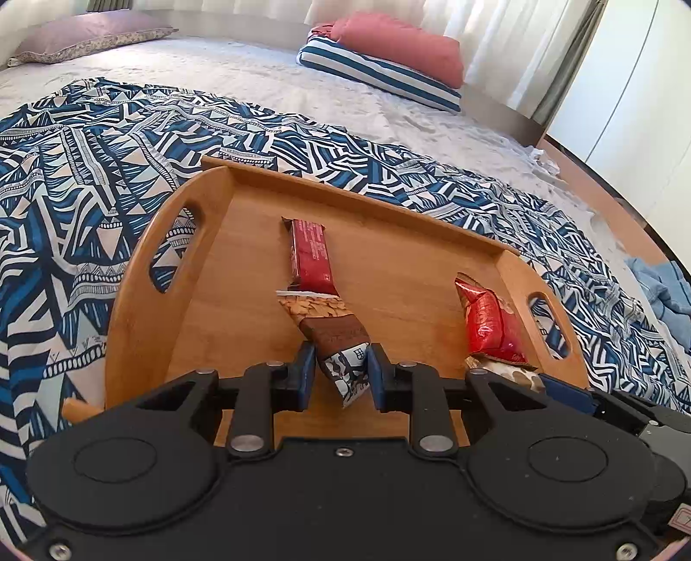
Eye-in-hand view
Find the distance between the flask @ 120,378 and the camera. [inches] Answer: No flask in view.
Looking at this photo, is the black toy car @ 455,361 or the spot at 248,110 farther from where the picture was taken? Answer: Not in view.
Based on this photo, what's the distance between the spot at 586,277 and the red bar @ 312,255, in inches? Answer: 19.2
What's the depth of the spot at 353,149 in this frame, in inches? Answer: 18.0
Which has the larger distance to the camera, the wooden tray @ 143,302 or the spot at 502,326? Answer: spot at 502,326
